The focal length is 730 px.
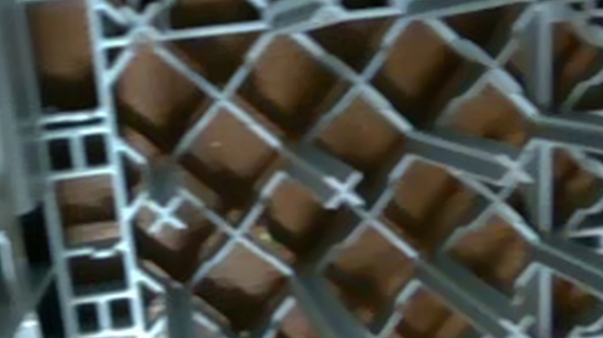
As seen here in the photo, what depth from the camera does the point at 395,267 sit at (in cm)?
32.5

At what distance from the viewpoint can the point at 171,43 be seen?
282 mm

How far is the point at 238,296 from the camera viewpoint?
313 millimetres

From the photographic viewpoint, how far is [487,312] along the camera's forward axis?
0.812 feet

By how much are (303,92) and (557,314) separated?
0.153 metres

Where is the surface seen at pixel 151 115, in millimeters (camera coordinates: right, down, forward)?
(-61, -21, 292)

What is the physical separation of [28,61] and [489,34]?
182mm

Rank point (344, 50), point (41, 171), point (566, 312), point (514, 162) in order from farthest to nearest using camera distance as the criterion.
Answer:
point (566, 312) > point (344, 50) > point (41, 171) > point (514, 162)

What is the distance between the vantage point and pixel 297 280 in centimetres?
29.2

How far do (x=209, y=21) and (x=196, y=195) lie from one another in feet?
0.230

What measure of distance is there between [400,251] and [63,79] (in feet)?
0.522

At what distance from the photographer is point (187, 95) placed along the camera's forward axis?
293mm

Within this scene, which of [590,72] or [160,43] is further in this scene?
[590,72]

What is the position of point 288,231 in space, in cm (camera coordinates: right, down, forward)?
(-0.6, 2.7, 31.2)

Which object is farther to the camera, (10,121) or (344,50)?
(344,50)

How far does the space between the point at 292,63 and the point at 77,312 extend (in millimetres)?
134

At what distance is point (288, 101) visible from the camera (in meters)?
0.302

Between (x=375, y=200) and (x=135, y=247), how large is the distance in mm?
99

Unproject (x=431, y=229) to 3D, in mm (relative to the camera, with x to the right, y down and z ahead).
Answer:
(56, 27, 325)

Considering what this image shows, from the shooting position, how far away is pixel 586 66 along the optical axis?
318mm

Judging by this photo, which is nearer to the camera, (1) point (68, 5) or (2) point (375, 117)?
(1) point (68, 5)

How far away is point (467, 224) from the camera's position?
12.18 inches

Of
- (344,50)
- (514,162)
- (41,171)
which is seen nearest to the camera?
(514,162)
